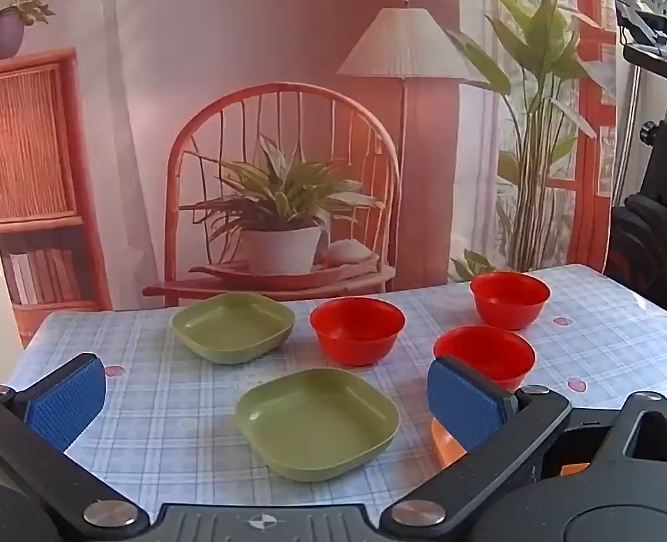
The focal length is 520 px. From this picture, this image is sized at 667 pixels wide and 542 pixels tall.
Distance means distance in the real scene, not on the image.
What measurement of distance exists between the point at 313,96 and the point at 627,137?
1.00m

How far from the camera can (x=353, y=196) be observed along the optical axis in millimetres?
908

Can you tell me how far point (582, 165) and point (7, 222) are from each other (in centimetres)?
111.0

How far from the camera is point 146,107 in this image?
76.9 cm

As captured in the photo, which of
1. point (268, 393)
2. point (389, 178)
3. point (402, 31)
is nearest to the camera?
point (268, 393)

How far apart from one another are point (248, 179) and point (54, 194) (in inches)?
13.23

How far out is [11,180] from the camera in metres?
0.76

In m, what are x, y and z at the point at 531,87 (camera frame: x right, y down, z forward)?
(0.385, -0.336, 0.894)

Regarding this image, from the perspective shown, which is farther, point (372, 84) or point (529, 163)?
point (529, 163)

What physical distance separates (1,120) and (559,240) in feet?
3.58

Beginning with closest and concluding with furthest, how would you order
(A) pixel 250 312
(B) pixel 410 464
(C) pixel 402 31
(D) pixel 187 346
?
(B) pixel 410 464 < (D) pixel 187 346 < (A) pixel 250 312 < (C) pixel 402 31

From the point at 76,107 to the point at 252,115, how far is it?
29.2cm

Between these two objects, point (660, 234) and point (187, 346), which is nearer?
point (187, 346)

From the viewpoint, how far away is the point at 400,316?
643mm

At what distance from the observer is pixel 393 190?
920 millimetres

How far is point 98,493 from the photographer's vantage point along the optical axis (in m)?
0.06

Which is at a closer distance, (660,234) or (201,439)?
(201,439)

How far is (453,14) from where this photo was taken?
31.90 inches

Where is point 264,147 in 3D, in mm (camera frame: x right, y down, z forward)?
(-113, -203, 837)

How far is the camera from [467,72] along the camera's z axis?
0.86 m

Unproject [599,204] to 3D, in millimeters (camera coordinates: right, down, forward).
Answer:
(573, -131, 1005)

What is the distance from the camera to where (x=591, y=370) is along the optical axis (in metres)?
0.59

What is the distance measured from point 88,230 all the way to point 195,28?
15.23 inches
